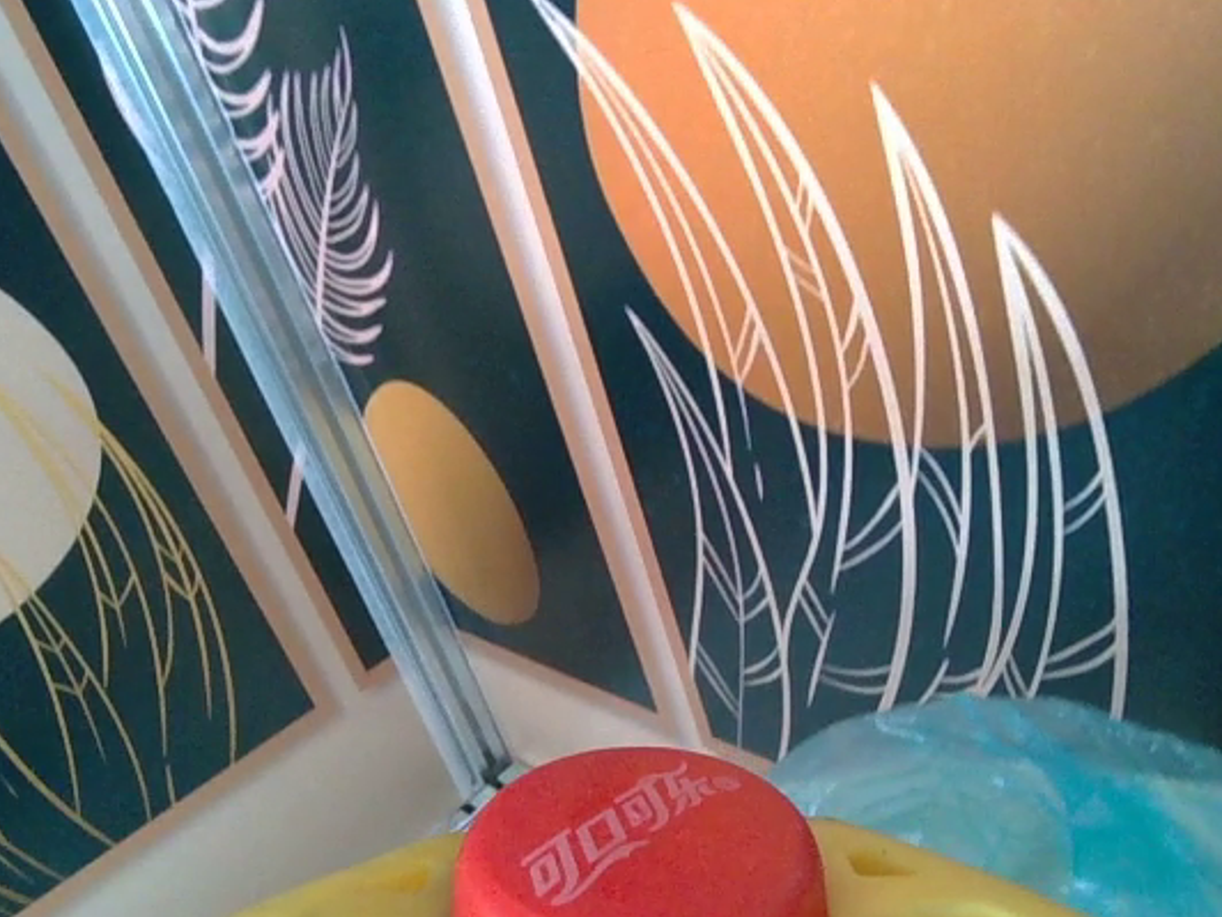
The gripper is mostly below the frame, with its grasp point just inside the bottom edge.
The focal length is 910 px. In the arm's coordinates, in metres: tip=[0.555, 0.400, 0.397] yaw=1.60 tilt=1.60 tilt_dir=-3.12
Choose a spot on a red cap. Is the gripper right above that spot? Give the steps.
Red cap: at (639, 890)
Spot straight below the gripper: (635, 880)
Offset right in the image ≈ 0.004 m
Offset up in the image ≈ -0.020 m
Image right, in the arm's axes = (cos(yaw), sin(yaw)) = (cos(1.60), sin(1.60)) = (-0.029, 1.000)
Image up, in the arm's axes = (-sin(yaw), cos(yaw)) = (-1.000, -0.029)
Move = offset right × image right + offset up × image up = 0.004 × (-0.029, 1.000) + (-0.020) × (-1.000, -0.029) = (0.020, 0.005) m
Target = tip + move = (0.555, 0.400) + (0.020, 0.005) = (0.575, 0.405) m
Distance to move = √(0.020² + 0.005²) = 0.021 m
Lined up (within 0.02 m)? 0.021 ≥ 0.02, so no
